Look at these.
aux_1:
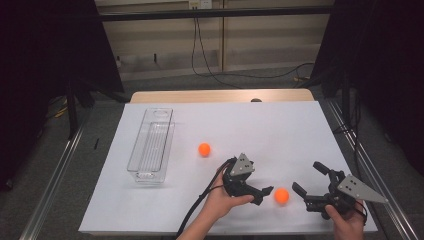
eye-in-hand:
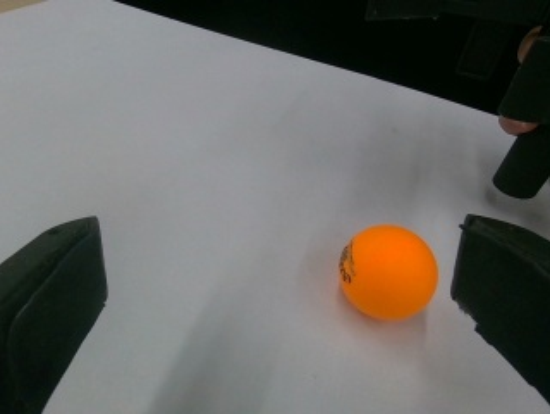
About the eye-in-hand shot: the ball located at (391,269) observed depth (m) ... 0.14
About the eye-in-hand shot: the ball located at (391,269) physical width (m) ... 0.04
